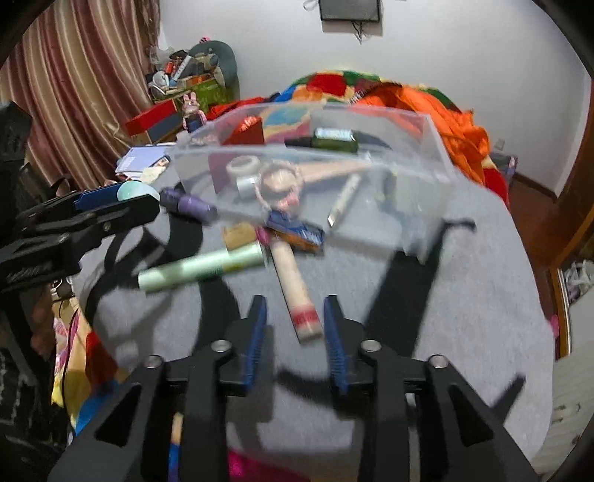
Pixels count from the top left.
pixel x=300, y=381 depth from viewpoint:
11.2 cm
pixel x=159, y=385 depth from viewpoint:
5.5 cm
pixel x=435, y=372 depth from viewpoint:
5.9 cm
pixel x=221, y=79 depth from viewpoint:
140.2 cm
